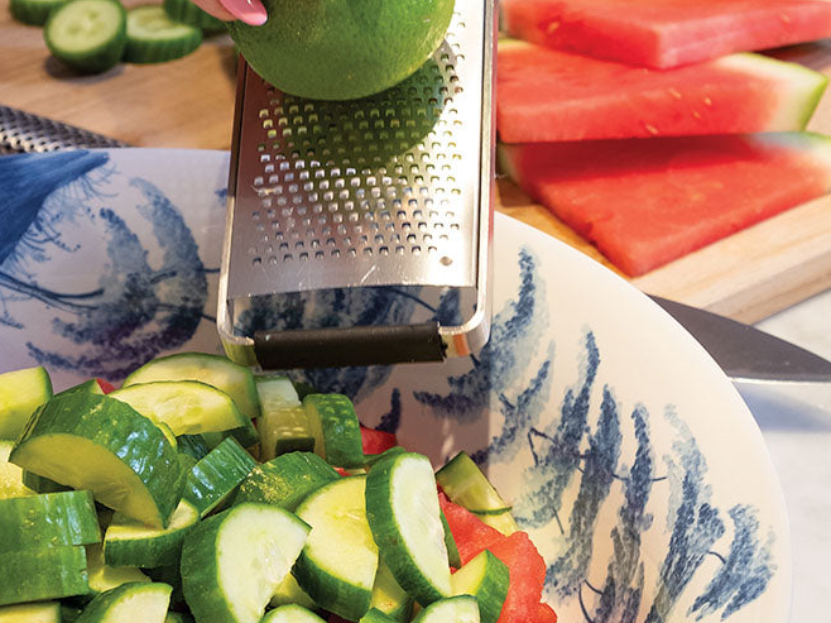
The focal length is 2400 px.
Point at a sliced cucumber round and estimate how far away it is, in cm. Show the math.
Position in the image: (104, 453)
Edges: (32, 416), (179, 492)
Size in the image = √((179 − 32)² + (492 − 416)²) = 165 px
True size ≈ 3.8 cm
Distance = focal length × true size / size in the image = 2400 × 3.8 / 165 = 55.3 cm
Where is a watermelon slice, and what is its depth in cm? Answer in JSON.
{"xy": [678, 19], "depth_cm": 79.8}
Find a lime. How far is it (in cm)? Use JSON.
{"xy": [356, 14], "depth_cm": 60.7}
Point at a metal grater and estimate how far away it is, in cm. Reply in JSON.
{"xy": [373, 186], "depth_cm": 62.9}
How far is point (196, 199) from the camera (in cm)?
64.8
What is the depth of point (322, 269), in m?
0.612
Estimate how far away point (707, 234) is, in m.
0.733
